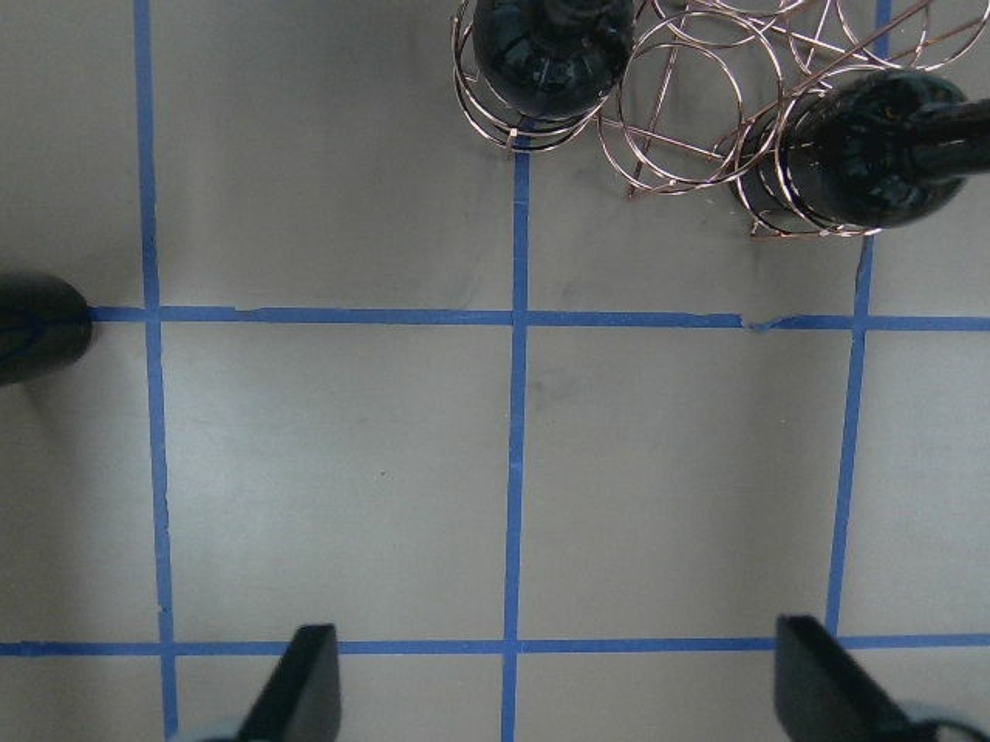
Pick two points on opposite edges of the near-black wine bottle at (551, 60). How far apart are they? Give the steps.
Actual size ≈ 6.7 cm
Endpoints: (477, 60), (628, 60)
Size in pixels = 628 - 477 = 151 px
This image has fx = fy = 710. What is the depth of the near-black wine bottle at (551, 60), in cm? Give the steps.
Distance = focal length * actual size / size in pixels = 710 * 6.7 / 151 = 31.5 cm
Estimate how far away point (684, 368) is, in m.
0.494
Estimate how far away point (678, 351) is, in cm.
49.2
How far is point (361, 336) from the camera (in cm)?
48.0
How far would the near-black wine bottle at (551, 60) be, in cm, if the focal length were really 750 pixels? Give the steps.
Distance = focal length * actual size / size in pixels = 750 * 6.7 / 151 = 33.3 cm
